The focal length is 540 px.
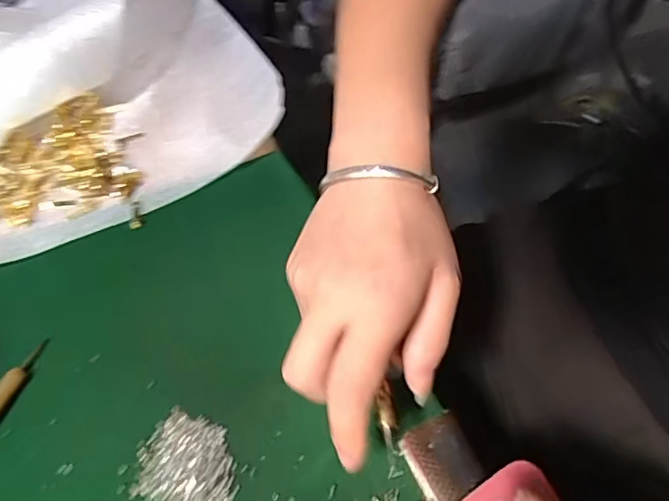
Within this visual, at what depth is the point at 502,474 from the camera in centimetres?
27.1

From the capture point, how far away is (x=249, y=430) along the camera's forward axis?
27.8cm

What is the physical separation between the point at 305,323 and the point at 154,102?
217 millimetres

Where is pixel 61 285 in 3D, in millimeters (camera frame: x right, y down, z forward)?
(-153, 20, 299)

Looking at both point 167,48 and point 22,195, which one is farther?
point 167,48

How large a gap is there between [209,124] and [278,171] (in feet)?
0.186

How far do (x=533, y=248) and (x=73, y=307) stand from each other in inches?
13.43

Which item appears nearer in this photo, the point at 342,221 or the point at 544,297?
the point at 342,221

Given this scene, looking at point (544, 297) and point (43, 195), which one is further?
point (544, 297)

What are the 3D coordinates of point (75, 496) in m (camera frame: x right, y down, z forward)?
(-0.122, 0.116, 0.253)

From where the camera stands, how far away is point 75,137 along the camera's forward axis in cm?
35.5

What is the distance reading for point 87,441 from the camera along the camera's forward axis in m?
0.265

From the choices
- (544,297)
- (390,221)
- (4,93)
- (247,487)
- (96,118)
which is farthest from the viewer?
(544,297)

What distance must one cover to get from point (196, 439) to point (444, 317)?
137 mm

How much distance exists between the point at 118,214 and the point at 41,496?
158 mm

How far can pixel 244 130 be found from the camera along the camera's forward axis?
35.2 cm

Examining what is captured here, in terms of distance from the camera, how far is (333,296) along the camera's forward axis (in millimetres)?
227

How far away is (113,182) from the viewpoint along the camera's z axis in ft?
1.114

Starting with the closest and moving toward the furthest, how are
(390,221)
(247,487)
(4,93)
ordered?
(390,221) < (247,487) < (4,93)

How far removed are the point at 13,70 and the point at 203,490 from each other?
262mm

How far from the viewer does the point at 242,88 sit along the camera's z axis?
36.3cm

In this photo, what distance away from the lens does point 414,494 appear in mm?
271

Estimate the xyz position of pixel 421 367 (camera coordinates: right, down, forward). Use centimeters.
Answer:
(3.8, 5.1, 24.1)
